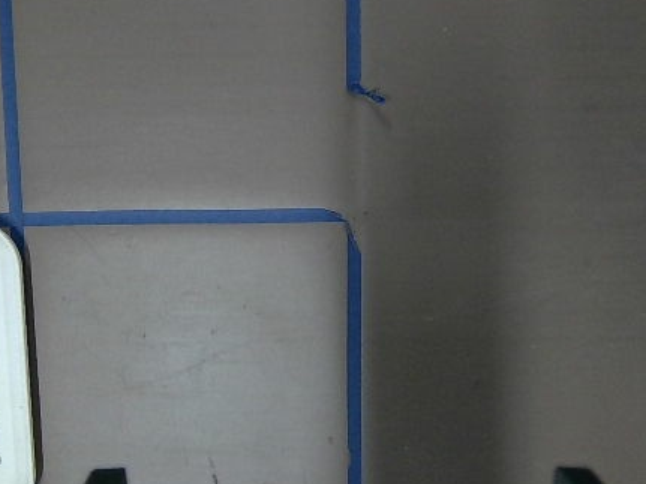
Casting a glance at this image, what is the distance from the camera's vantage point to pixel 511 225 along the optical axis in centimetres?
48.5

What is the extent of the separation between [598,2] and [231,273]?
309mm

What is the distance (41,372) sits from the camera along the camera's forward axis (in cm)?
50.1

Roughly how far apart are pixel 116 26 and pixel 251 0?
0.311ft

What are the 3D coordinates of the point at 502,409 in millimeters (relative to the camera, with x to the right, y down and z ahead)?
(128, 120, 502)

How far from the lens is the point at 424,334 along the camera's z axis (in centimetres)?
49.5

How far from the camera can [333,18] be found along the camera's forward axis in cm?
46.8

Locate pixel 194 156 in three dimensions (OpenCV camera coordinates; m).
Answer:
(-0.090, -0.060, 0.481)

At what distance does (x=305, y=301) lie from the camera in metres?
0.49

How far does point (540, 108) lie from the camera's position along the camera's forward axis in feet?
1.56

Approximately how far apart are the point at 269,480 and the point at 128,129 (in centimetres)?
27.3

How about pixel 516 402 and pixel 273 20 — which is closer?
pixel 273 20

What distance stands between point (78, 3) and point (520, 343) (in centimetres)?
38.8

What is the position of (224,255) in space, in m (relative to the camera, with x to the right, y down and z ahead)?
(-0.070, 0.010, 0.489)

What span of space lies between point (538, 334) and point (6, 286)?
1.247 ft

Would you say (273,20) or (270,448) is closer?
(273,20)

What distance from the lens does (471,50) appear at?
1.544ft

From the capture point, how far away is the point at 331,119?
477 millimetres

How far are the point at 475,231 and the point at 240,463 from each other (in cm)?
23.8

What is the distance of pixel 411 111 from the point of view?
0.48 m
